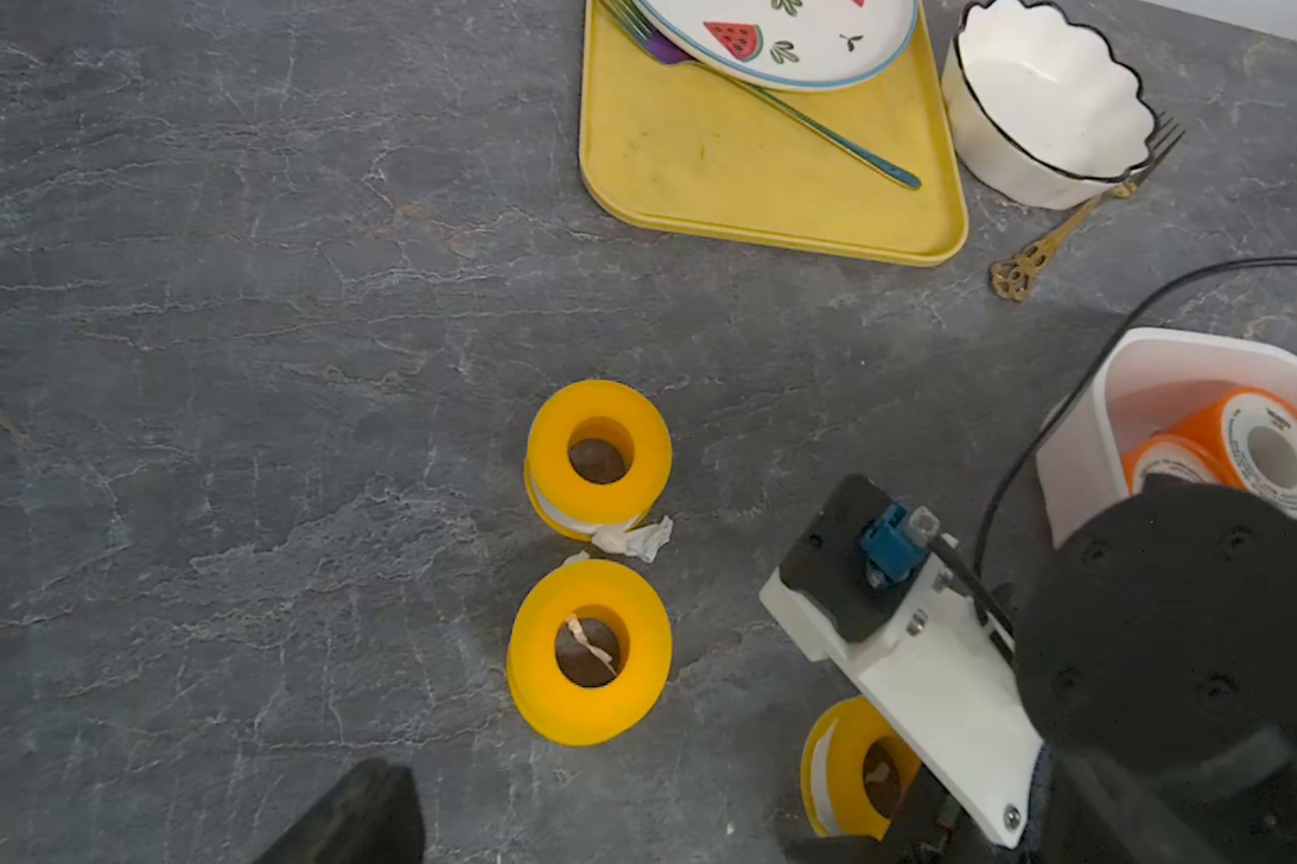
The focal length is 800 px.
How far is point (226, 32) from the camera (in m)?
0.39
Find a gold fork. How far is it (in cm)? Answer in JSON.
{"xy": [1017, 274], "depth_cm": 46.3}
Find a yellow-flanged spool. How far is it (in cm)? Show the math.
Location: (606, 412)
Opposite edges: (598, 380), (598, 531)
Apparent span = 531 - 380 = 151 px
Physical span ≈ 5.8 cm
Distance from the camera = focal length × physical span / apparent span = 800 × 5.8 / 151 = 30.7 cm
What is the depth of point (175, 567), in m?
0.28
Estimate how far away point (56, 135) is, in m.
0.34
